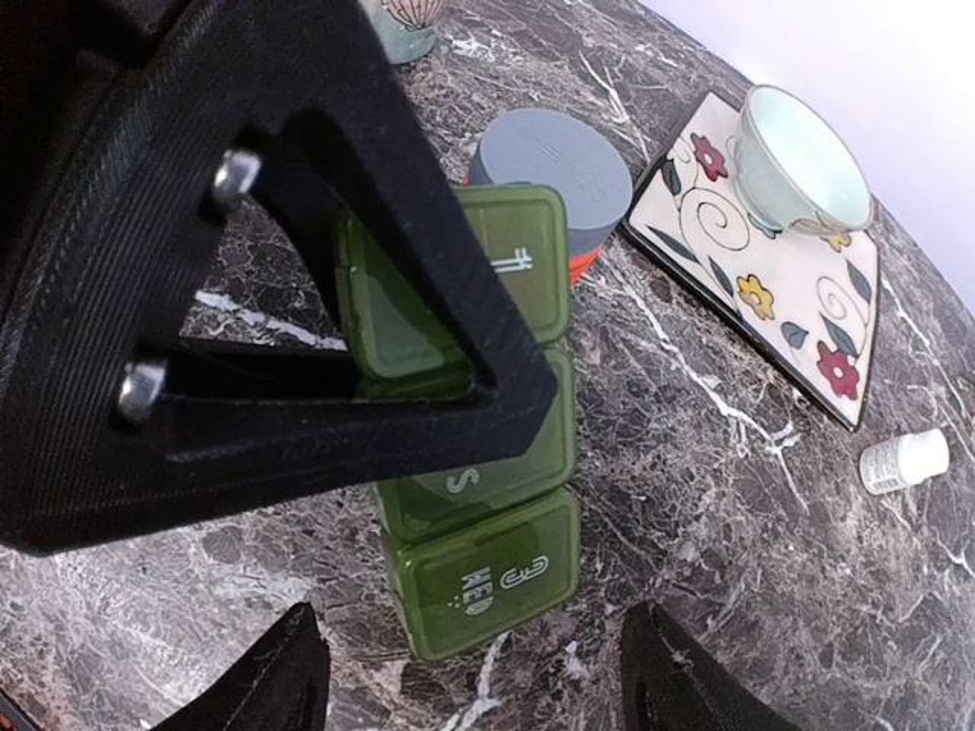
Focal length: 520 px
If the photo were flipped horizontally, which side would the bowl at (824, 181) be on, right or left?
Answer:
left
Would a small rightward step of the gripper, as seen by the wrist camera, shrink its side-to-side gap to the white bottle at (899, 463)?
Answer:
yes
